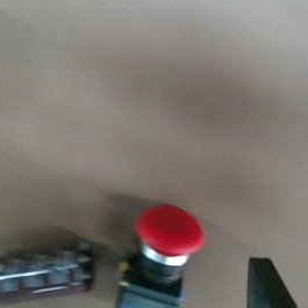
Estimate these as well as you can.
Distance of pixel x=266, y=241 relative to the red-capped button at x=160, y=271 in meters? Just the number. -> 0.068
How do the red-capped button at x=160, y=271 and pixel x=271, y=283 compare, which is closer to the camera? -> pixel x=271, y=283
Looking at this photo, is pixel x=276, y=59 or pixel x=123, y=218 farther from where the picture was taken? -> pixel x=123, y=218
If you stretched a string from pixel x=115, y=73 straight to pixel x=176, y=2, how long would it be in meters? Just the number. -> 0.052
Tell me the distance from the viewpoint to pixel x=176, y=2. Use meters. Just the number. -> 0.231
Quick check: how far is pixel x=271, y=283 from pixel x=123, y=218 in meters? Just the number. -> 0.156
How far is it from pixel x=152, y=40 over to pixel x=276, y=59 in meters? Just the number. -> 0.068
